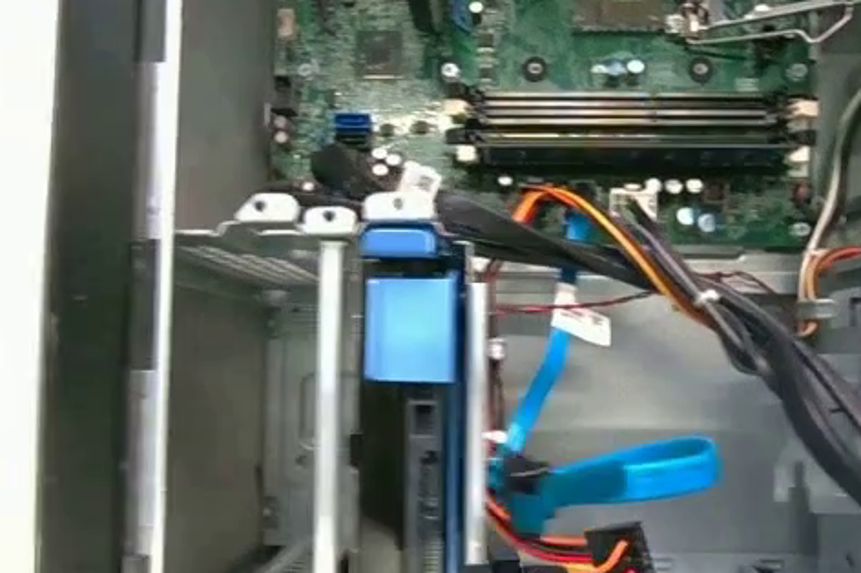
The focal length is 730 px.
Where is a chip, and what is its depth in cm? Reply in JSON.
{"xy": [380, 46], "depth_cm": 33.1}
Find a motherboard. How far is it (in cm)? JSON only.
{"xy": [486, 28], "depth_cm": 33.1}
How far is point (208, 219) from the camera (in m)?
0.230
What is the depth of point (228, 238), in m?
0.195
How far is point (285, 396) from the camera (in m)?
0.340
